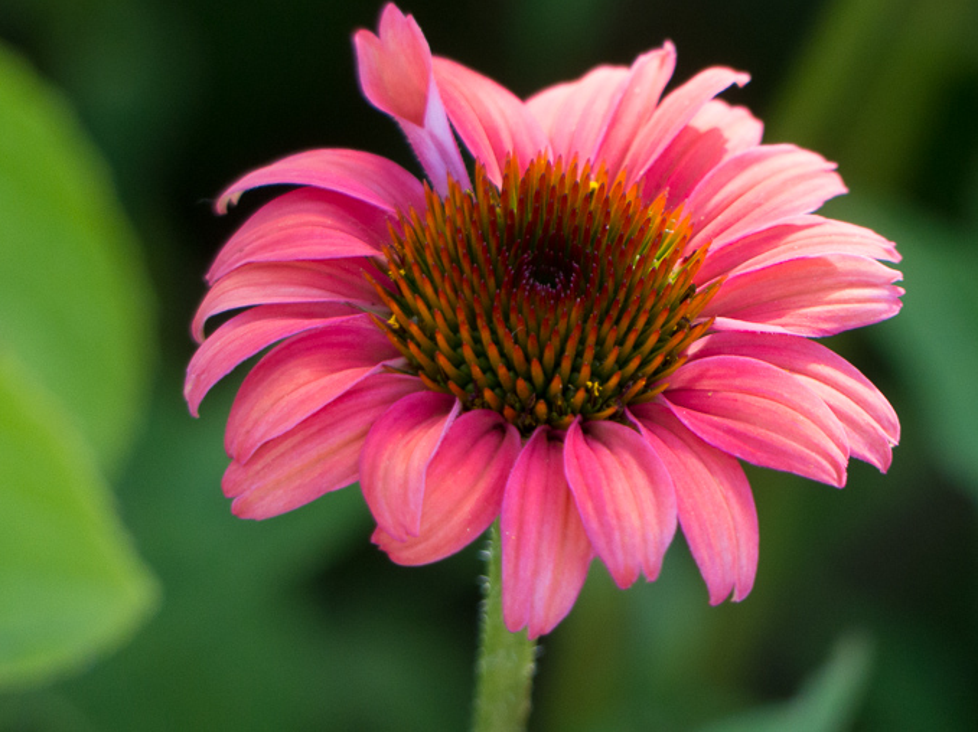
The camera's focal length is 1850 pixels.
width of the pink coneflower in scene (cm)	7.4
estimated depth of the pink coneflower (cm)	20.0
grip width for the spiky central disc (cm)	3.5
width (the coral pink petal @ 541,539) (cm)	0.8
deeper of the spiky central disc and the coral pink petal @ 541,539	spiky central disc
